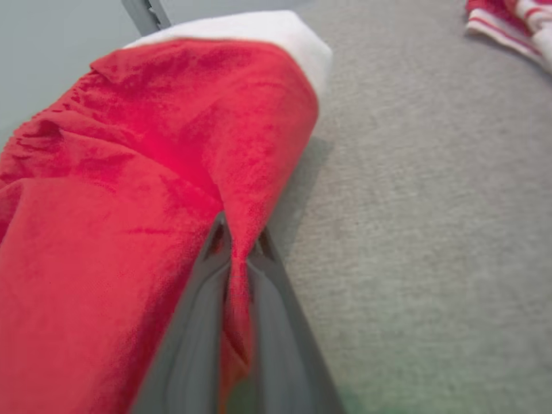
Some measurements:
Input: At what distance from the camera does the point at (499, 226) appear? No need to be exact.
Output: It's 10 centimetres away.
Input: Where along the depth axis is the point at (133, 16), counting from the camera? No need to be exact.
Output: It's 50 centimetres away.
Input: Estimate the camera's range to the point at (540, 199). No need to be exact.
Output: Roughly 10 centimetres.
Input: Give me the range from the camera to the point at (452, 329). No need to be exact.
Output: Its depth is about 9 centimetres.
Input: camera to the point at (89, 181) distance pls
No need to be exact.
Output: Somewhere near 11 centimetres.
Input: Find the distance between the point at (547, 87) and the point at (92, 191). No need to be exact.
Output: I'd say 20 centimetres.
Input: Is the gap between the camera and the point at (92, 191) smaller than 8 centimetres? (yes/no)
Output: no
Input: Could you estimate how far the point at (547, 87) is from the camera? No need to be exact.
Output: 13 centimetres or so.
